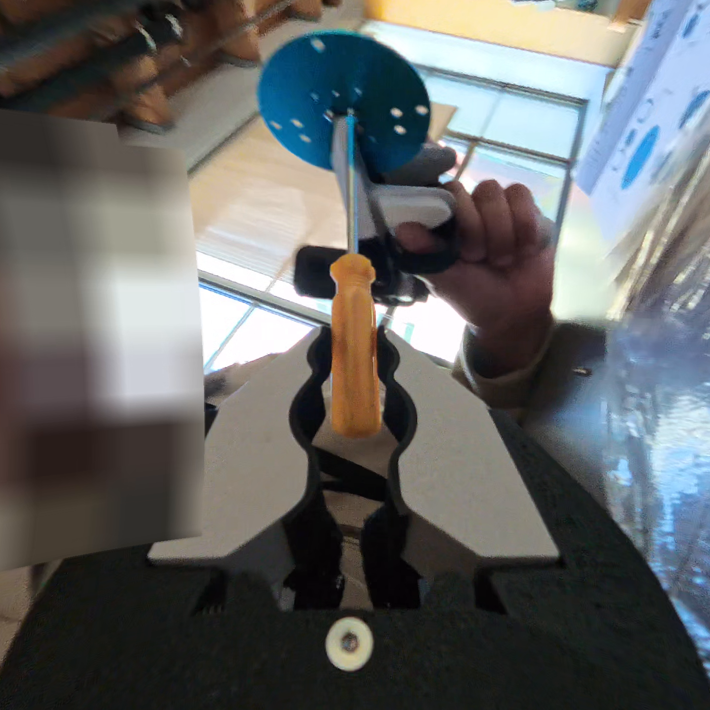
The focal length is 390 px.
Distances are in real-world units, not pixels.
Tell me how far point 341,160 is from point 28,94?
2.679 meters

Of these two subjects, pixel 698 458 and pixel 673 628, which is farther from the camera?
pixel 698 458

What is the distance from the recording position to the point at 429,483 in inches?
2.94

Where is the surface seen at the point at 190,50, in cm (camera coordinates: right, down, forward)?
(-127.4, -236.9, 319.4)

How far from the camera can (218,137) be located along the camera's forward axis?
3031 millimetres

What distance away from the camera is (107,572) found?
6.0 cm

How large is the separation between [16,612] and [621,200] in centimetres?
46.5

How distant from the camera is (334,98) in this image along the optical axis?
0.178 meters

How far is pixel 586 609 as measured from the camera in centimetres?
5.5

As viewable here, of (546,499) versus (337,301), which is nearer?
(546,499)

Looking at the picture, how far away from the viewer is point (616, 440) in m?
0.159

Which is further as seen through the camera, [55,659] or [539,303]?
[539,303]

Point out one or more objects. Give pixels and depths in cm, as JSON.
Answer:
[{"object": "disc", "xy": [309, 107], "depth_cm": 18.4}, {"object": "screwdriver", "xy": [354, 360], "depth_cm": 13.5}]

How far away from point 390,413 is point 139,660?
0.073 meters

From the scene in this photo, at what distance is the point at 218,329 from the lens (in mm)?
2383

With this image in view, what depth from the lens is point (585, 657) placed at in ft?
0.163

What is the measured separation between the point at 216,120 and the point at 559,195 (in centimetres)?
302.0

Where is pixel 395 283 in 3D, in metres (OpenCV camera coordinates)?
(0.028, -0.048, 0.269)
